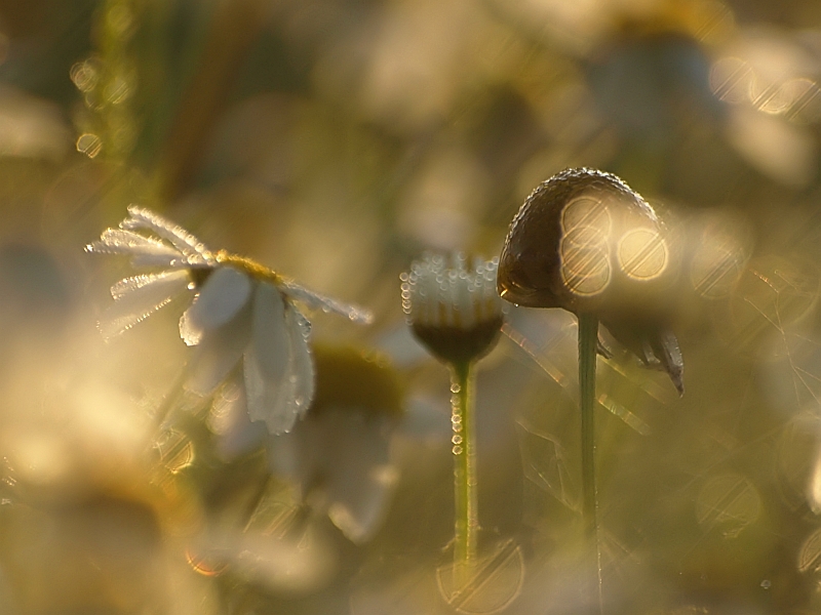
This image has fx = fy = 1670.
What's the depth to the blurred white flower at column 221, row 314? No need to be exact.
11 cm
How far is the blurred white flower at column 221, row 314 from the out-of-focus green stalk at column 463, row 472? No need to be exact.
2 cm
